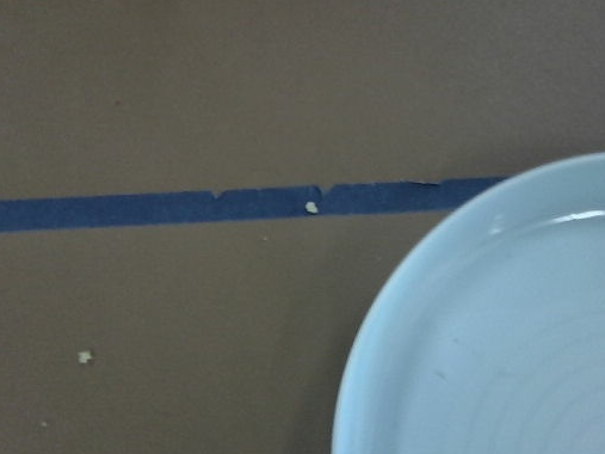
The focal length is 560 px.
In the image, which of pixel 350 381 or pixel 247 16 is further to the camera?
pixel 247 16

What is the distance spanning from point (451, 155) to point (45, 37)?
0.13 metres

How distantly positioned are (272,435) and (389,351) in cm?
4.1

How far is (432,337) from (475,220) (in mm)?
35

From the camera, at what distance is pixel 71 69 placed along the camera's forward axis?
174 millimetres

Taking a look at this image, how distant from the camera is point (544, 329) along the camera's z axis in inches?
6.07

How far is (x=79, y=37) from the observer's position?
0.18m

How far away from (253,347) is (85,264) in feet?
0.18

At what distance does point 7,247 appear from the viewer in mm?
164

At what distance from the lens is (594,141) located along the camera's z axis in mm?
174

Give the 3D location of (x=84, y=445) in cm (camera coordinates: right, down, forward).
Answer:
(-6.1, 6.1, 15.4)

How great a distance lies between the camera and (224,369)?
0.521 ft

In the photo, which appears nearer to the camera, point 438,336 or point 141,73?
point 438,336

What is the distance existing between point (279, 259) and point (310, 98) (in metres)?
0.05

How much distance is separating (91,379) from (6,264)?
42 millimetres

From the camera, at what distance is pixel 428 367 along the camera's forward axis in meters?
0.15

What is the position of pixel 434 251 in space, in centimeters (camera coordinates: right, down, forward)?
(3.6, 0.7, 15.2)

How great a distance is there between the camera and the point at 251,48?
17.7 cm

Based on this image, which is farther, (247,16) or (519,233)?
(247,16)

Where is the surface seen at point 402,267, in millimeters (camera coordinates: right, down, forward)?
(27, 11, 150)

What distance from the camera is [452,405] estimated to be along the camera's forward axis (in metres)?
0.15
